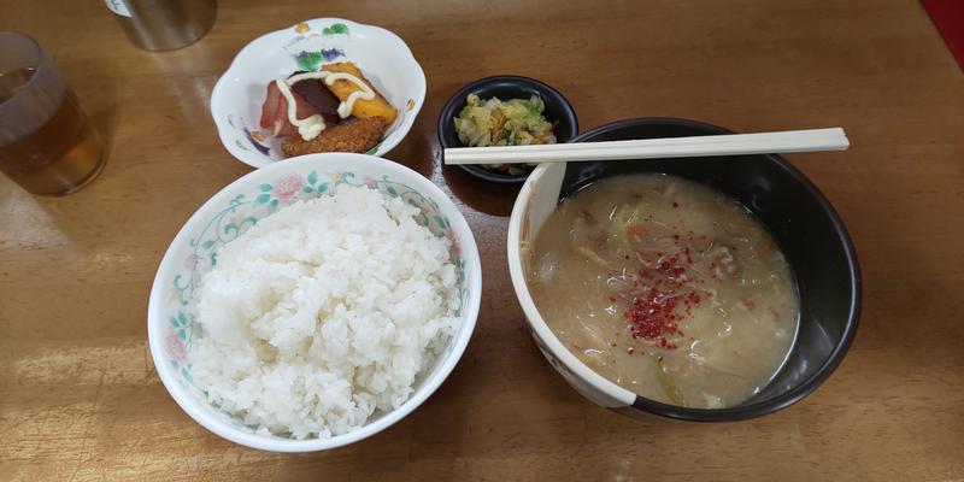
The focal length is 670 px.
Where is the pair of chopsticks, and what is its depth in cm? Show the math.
Position in the image: (658, 146)
Edges: (445, 157), (846, 139)
Size in the image = √((846 - 445)² + (157 - 139)²) = 401 px
Real size ≈ 19.7 cm
Distance = focal length × real size / size in the image = 670 × 19.7 / 401 = 32.9 cm
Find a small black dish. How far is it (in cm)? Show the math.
Position in the image: (506, 93)
Edges: (439, 125), (570, 105)
Size in the image = √((570 - 439)² + (125 - 105)²) = 133 px
Real size ≈ 8.6 cm
Distance = focal length × real size / size in the image = 670 × 8.6 / 133 = 43.3 cm
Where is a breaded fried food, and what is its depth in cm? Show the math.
Position in the image: (340, 137)
Edges: (282, 150), (387, 127)
Size in the image = √((387 - 282)² + (150 - 127)²) = 107 px
Real size ≈ 6.8 cm
Distance = focal length × real size / size in the image = 670 × 6.8 / 107 = 42.6 cm
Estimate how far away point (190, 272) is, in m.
0.350
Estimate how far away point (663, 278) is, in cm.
34.8
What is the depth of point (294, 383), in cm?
31.8
